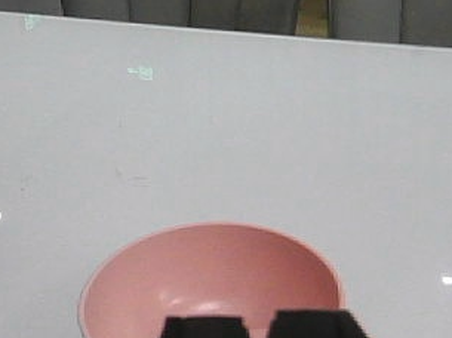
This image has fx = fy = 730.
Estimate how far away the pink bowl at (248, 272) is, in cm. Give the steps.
True size ≈ 13.6 cm
Edge pixels: (83, 330), (328, 264)
Apparent size = √((328 - 83)² + (330 - 264)²) = 254 px
Distance = focal length · true size / apparent size = 730 · 13.6 / 254 = 39.1 cm
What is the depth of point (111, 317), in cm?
38.5
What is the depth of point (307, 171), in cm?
61.1
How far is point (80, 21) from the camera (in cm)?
97.7
